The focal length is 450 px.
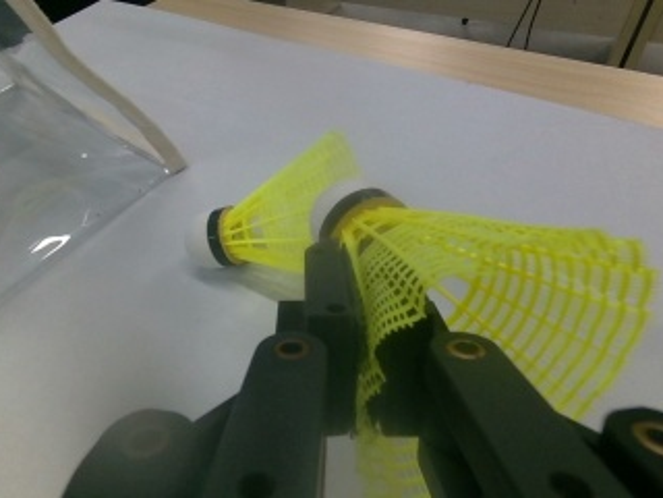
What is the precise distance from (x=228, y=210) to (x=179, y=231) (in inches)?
2.06

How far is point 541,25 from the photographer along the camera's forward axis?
124.1 centimetres

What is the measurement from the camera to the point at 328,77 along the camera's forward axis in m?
0.31

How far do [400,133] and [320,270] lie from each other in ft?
0.64

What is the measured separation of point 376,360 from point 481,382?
0.063ft

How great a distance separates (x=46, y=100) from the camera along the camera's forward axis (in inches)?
12.71

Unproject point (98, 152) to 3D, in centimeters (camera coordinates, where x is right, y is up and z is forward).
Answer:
(-14.6, 6.0, 27.4)

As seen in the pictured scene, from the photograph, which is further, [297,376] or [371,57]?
[371,57]

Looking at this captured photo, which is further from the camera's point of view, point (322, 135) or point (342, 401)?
point (322, 135)

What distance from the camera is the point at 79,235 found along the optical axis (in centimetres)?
22.7

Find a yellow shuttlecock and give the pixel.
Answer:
(512, 281)

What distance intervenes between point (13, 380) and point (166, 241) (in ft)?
0.28

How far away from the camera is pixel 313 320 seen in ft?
0.25

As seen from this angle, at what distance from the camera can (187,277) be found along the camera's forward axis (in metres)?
0.20

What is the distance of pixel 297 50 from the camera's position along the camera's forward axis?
1.130 ft

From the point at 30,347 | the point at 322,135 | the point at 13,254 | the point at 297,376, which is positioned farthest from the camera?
the point at 322,135

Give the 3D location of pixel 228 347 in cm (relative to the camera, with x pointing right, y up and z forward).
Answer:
(-4.2, -4.0, 18.0)

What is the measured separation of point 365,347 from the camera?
8.0 cm
